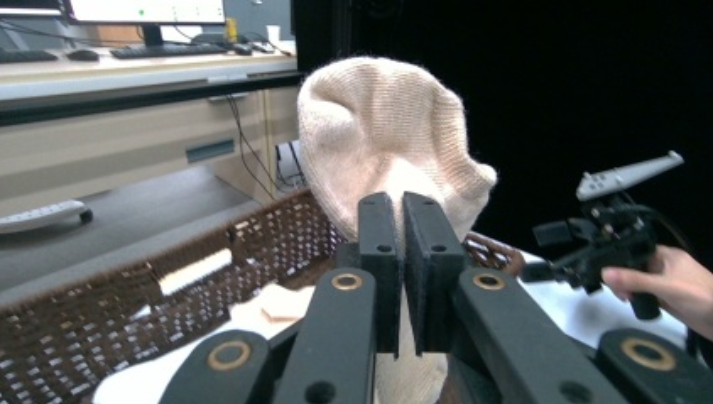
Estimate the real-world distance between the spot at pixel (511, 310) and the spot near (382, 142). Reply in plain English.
Just about 8.2 cm.
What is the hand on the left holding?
The hand is on the right, holding a black device.
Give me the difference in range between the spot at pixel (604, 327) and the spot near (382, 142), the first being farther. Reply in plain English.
Something like 28.9 cm.
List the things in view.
Gripper, cream knitted item, brown woven basket, desk, keyboards, mouse, monitors, hand, black handheld device.
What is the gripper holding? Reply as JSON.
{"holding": "cream knitted fabric item"}
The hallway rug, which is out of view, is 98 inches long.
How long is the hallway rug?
The hallway rug is 98 inches long.
